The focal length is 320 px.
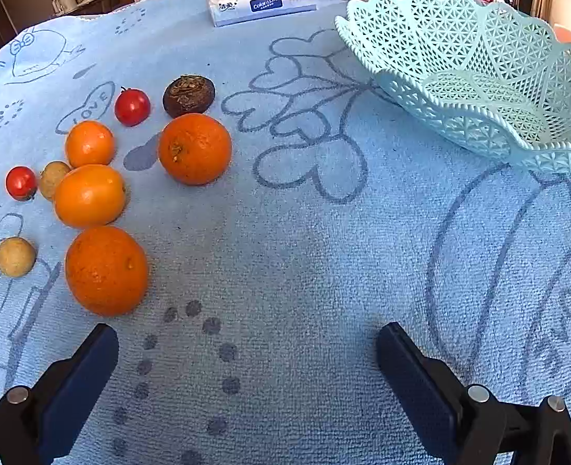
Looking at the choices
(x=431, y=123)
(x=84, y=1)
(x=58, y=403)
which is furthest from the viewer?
(x=84, y=1)

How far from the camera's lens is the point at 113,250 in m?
0.115

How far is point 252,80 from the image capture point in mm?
229

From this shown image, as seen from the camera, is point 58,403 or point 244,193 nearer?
point 58,403

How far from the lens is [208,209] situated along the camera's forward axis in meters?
0.159

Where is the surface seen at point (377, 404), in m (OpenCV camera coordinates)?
(0.034, 0.059, 0.098)

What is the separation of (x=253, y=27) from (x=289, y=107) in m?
0.172

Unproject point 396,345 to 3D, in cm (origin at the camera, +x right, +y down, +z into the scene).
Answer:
(3.7, 3.6, 9.5)

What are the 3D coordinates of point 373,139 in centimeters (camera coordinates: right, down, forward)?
(5.1, -5.3, 17.4)

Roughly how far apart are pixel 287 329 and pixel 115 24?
0.554 metres

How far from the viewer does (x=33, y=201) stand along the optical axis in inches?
7.31

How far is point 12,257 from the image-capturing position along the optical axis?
0.446 feet

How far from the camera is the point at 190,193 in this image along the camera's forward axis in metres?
0.167

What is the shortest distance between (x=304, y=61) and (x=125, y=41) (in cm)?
29.1

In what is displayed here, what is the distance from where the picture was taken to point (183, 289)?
134 millimetres

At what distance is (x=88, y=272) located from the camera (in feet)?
0.359

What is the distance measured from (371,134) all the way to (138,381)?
6.80 inches

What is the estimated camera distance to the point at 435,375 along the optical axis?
7.6 centimetres

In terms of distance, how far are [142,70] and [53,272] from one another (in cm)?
22.7

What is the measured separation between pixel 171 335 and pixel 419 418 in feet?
0.323

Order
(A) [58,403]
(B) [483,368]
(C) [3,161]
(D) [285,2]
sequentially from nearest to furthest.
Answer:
(A) [58,403] → (B) [483,368] → (C) [3,161] → (D) [285,2]

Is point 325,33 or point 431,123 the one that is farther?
point 325,33

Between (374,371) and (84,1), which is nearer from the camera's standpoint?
(374,371)
